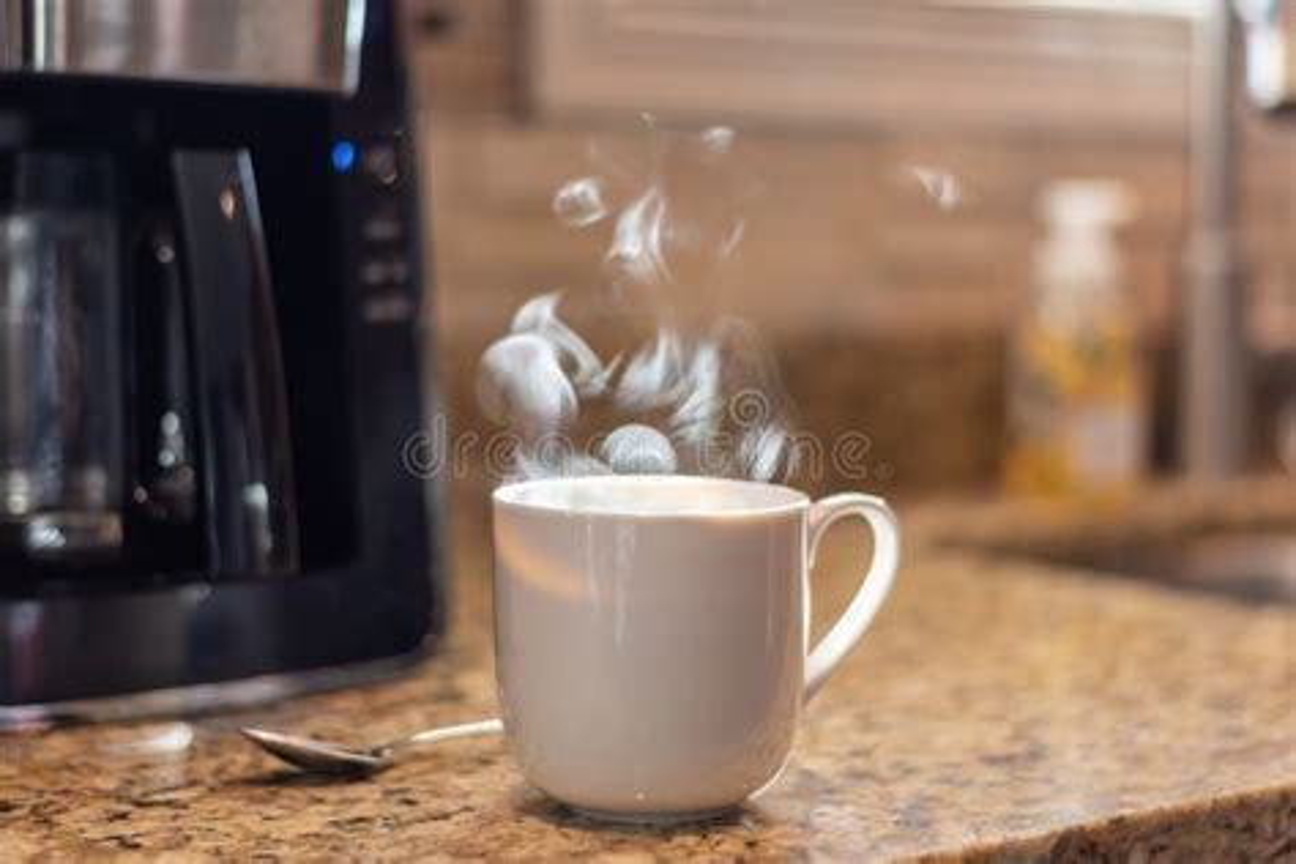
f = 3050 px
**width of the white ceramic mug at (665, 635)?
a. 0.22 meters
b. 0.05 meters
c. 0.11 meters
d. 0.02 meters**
c

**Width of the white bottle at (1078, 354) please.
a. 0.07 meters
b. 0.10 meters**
a

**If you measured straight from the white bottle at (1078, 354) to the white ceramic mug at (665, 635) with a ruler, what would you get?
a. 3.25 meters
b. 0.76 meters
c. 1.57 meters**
b

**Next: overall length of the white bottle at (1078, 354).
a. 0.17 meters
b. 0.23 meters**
a

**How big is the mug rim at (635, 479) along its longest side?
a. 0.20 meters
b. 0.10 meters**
b

